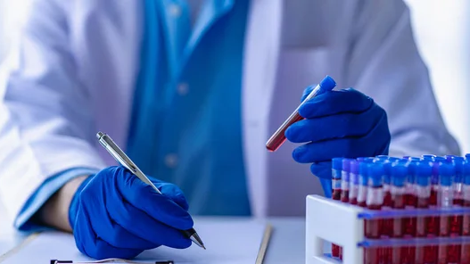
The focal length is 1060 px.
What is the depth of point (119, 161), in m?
0.917
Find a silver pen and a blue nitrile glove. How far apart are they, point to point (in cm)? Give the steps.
Silver pen: at (140, 175), depth ~ 91.1 cm
Blue nitrile glove: at (127, 215), depth ~ 89.3 cm
Difference in the image plane ~ 3.5 cm
Depth difference = 91.1 - 89.3 = 1.8 cm
Straight-line distance = sqrt(difference in the image plane**2 + depth difference**2) = sqrt(3.5**2 + 1.8**2) = 3.9 cm
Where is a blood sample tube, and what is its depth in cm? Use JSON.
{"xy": [375, 206], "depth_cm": 81.9}
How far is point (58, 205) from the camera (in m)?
1.076
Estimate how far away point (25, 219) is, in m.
1.083
